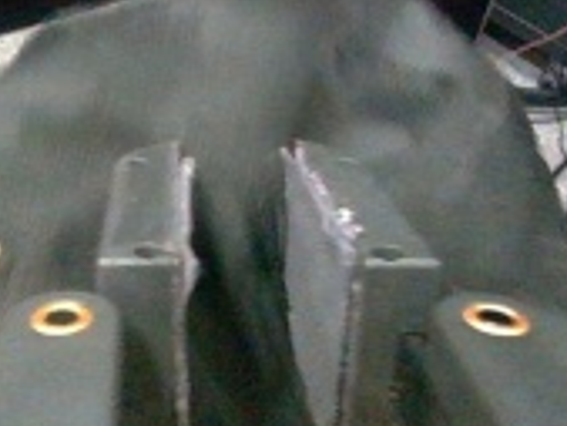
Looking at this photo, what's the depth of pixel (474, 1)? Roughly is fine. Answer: It's roughly 1.48 m from the lens.
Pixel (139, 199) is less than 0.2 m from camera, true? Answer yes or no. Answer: Yes
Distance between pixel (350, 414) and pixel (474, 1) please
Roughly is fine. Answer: Estimated: 1.51 m.
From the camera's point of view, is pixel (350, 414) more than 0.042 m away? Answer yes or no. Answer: Yes
